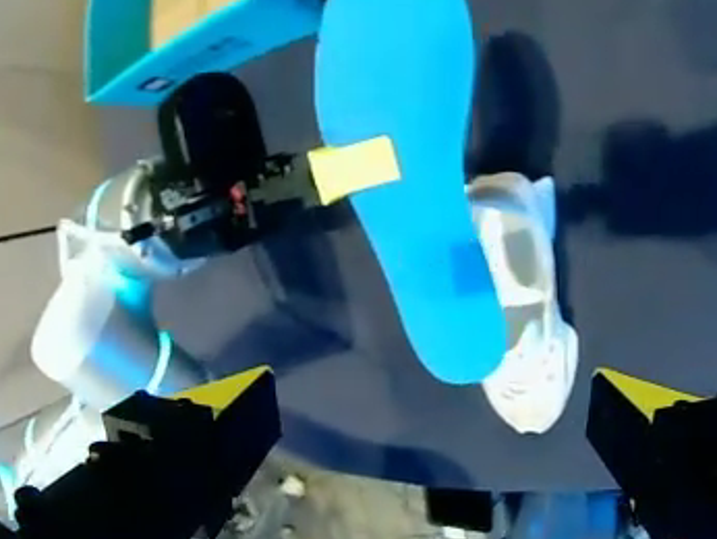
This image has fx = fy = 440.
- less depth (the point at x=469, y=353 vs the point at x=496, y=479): the point at x=469, y=353
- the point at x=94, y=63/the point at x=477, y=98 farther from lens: the point at x=94, y=63
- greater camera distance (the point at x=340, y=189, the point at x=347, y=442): the point at x=347, y=442
